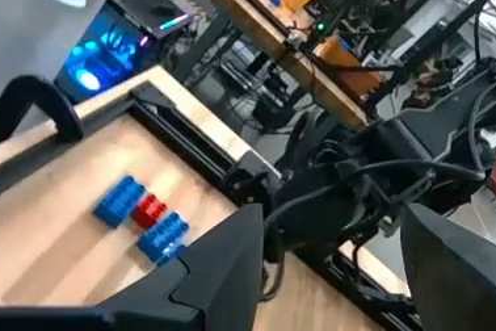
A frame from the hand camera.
The blue block at [116, 206] lies ahead of the gripper tips, along the gripper axis, by 31.7 centimeters.
The lateral correction needed for the blue block at [116, 206] is to the left.
